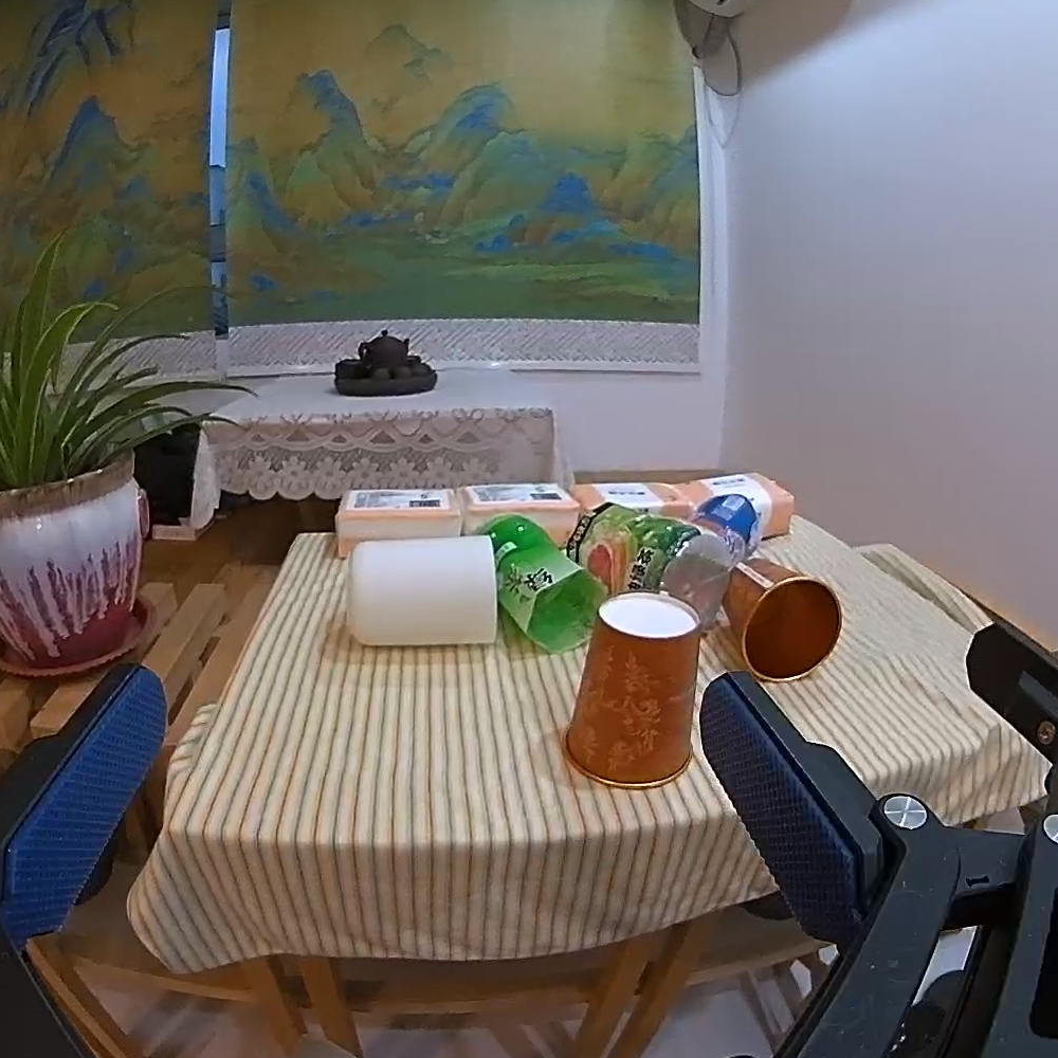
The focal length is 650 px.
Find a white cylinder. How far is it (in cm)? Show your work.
Location: (409, 588)
Edges: (347, 593), (495, 589)
Span in the image = √((495 − 347)² + (593 − 589)²) = 148 px
True span ≈ 9.7 cm
Depth = focal length × true span ÷ span in the image = 650 × 9.7 ÷ 148 = 42.6 cm
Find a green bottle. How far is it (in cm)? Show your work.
Location: (545, 594)
Edges: (507, 615), (563, 552)
Span in the image = √((563 − 507)² + (615 − 552)²) = 84 px
True span ≈ 5.9 cm
Depth = focal length × true span ÷ span in the image = 650 × 5.9 ÷ 84 = 45.7 cm
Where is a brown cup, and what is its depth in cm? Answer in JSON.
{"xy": [627, 736], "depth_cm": 29.9}
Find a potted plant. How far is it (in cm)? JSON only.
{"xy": [28, 445], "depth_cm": 39.1}
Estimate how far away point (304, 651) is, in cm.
44.5
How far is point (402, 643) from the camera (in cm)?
43.7
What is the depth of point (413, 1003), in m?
0.507
